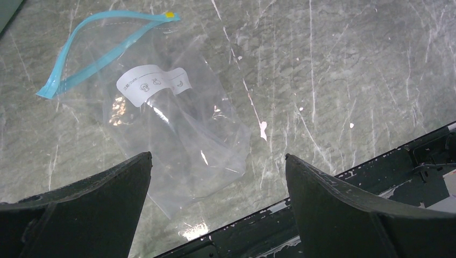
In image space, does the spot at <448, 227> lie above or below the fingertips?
Below

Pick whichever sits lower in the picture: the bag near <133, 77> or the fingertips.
The fingertips

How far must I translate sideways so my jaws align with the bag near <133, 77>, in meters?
Left by 0.098 meters

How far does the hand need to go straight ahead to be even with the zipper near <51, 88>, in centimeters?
12.9 centimeters

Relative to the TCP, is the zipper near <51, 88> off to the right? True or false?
False

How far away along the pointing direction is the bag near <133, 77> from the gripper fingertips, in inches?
4.8 inches

